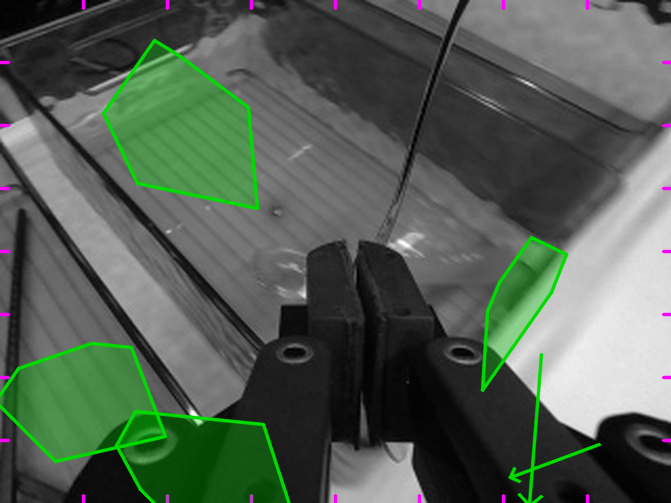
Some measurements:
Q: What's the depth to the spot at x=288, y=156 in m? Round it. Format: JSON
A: {"result_m": 0.29}
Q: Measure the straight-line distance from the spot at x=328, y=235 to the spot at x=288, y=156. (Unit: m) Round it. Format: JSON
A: {"result_m": 0.07}
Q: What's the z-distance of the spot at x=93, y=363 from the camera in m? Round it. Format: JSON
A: {"result_m": 0.20}
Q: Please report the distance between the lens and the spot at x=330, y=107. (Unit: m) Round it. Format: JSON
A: {"result_m": 0.30}
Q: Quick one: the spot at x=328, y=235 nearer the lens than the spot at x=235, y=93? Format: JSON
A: {"result": true}
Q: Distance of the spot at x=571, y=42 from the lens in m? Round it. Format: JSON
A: {"result_m": 0.33}
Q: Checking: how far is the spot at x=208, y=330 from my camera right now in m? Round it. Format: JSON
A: {"result_m": 0.20}
